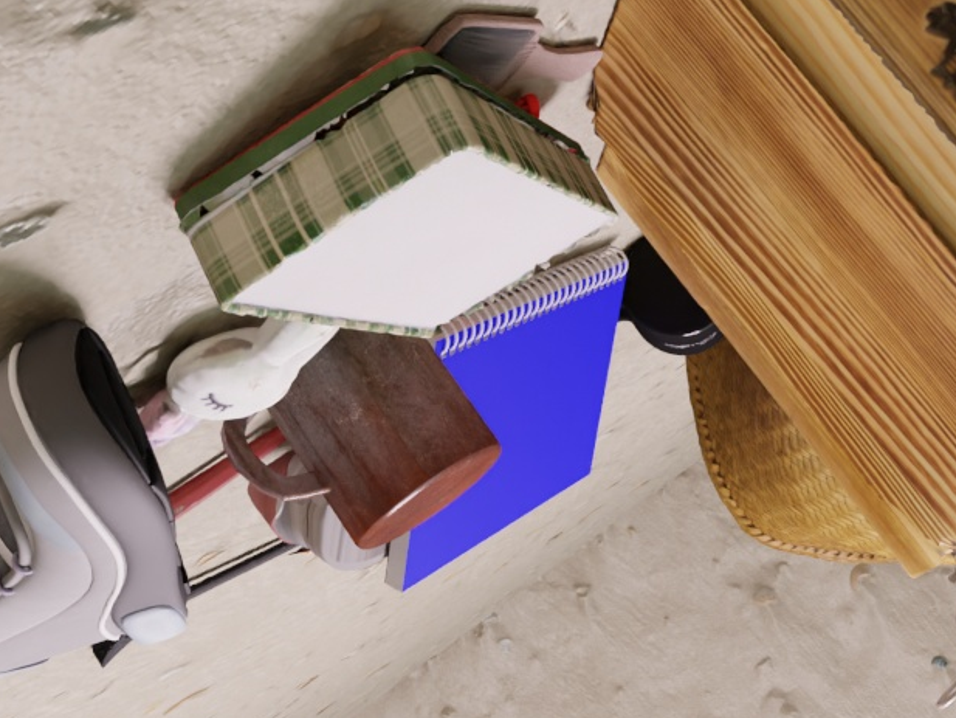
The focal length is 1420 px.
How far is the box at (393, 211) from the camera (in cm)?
57.8
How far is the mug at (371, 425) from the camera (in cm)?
70.9
